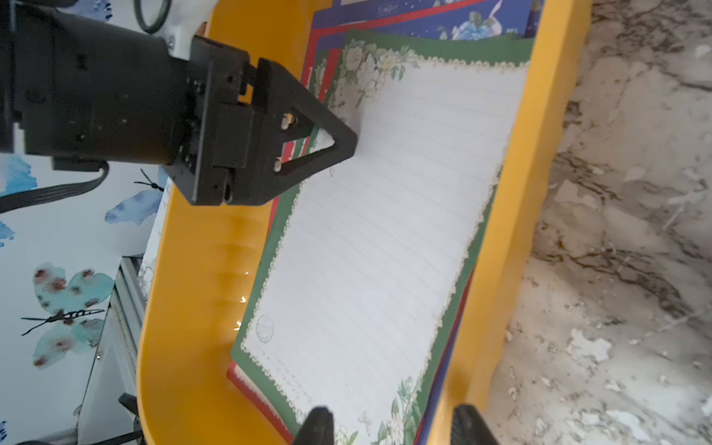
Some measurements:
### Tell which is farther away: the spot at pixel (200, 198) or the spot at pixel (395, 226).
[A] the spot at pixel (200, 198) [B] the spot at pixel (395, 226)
[B] the spot at pixel (395, 226)

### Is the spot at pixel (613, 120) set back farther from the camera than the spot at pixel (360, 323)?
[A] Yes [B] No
[B] No

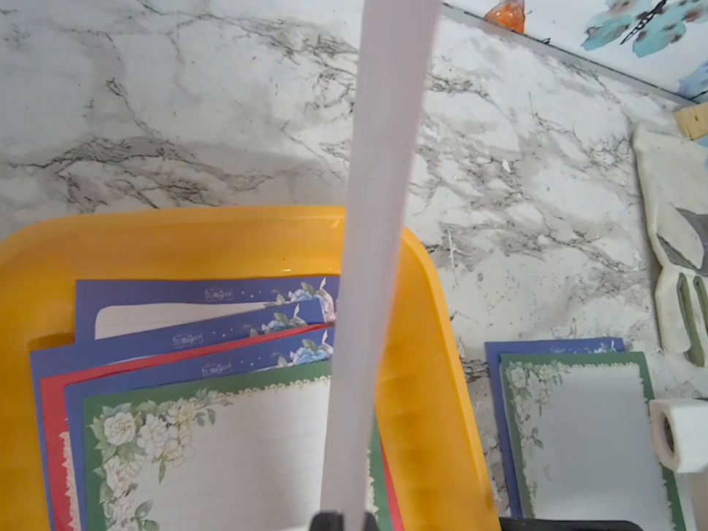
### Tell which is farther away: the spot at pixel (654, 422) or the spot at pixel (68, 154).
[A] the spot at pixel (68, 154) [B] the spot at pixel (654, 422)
[A] the spot at pixel (68, 154)

